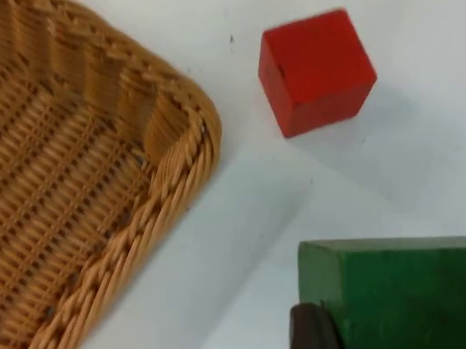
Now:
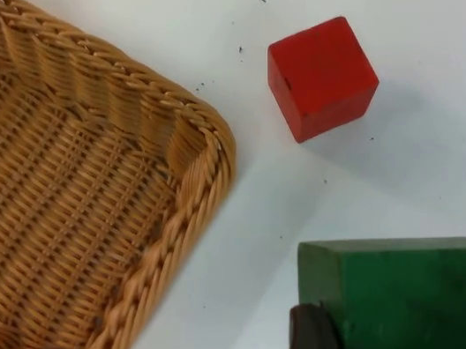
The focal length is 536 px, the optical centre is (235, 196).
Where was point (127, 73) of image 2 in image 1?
[108, 43]
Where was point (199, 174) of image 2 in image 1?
[179, 155]
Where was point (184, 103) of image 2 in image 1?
[169, 79]
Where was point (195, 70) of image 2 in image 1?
[181, 56]
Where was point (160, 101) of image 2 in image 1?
[142, 75]
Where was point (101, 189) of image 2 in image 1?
[67, 170]
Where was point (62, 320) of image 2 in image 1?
[10, 307]
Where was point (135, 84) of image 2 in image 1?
[116, 55]
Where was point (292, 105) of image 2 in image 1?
[283, 94]
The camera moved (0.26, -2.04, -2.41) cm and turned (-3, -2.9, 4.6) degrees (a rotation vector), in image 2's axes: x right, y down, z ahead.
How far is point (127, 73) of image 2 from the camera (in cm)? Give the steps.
Same point in image 1: (108, 43)
Lens distortion: small
With the camera's turn undone = (108, 43) rotated by (3, 2.9, -4.6) degrees = (122, 24)
Shift in y = 24 - 73 = -49 px
Pixels from centre = 24 - 196 = -172 px
Depth = (focal length · move down - pixels from centre · move ahead) / shift = (536 · (-2.04) - (-172) · (-2.41)) / (-49) = (-1093.44 - 414.52) / (-49) = -1507.96 / (-49) = 30.8 cm
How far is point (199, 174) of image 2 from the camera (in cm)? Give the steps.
Same point in image 1: (179, 155)
Lens distortion: small
With the camera's turn undone = (179, 155) rotated by (3, 2.9, -4.6) degrees = (202, 130)
Shift in y = 130 - 174 = -44 px
Pixels from centre = 130 - 196 = -66 px
Depth = (focal length · move down - pixels from centre · move ahead) / shift = (536 · (-2.04) - (-66) · (-2.41)) / (-44) = (-1093.44 - 159.06) / (-44) = -1252.5 / (-44) = 28.5 cm
